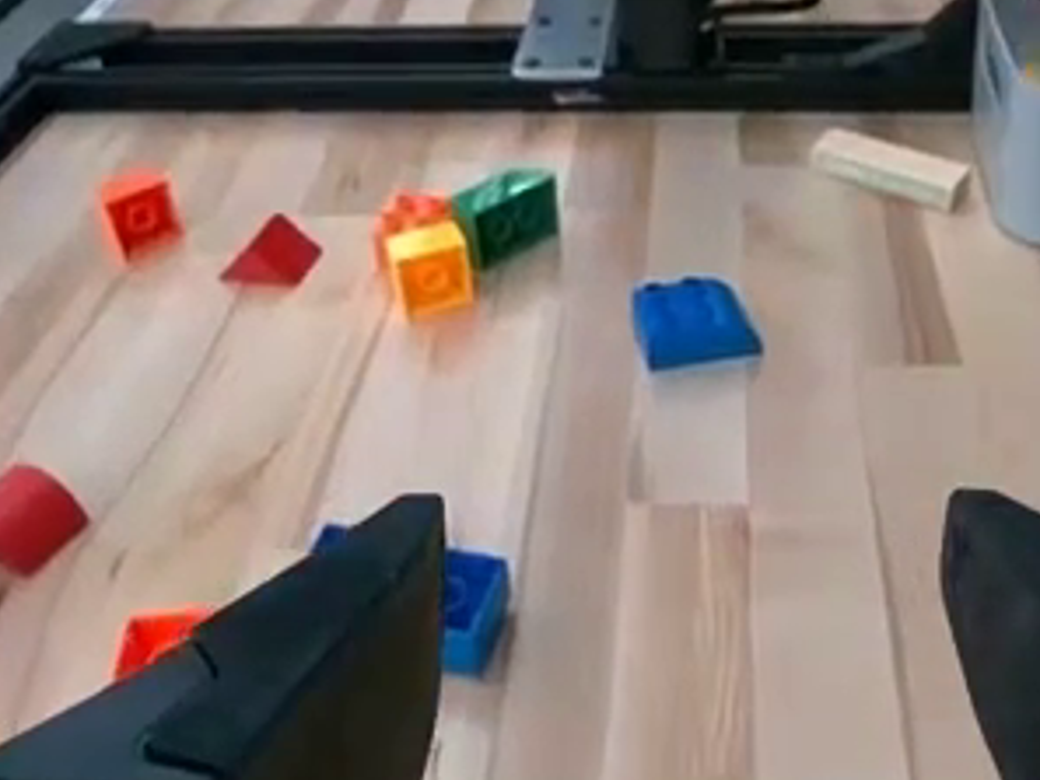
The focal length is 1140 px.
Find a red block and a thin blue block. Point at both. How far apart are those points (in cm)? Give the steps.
Red block: at (22, 519), depth ≈ 39.3 cm
Thin blue block: at (691, 323), depth ≈ 46.0 cm
Offset in the image plane ≈ 24.8 cm
Depth offset = 46.0 − 39.3 = 6.7 cm
Straight-line distance = √(offset in the image plane² + depth offset²) = √(24.8² + 6.7²) = 25.7 cm
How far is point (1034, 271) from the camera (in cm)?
51.0
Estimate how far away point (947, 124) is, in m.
0.616
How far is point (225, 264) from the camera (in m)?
0.540
